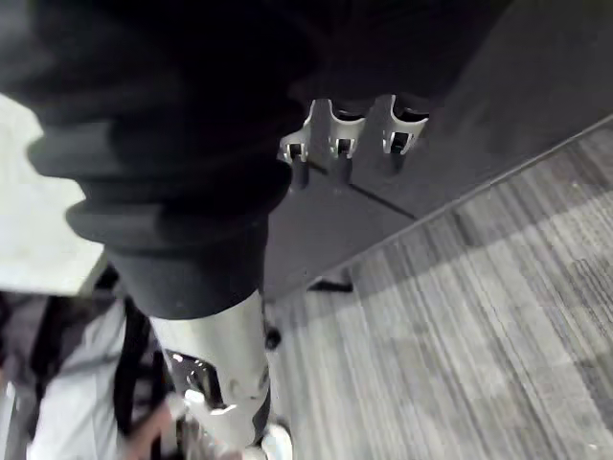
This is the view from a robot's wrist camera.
distance camera to the point at 398,266: 0.78 metres
distance camera to the point at 466,287: 0.65 metres
distance camera to the point at 585,344: 0.49 metres
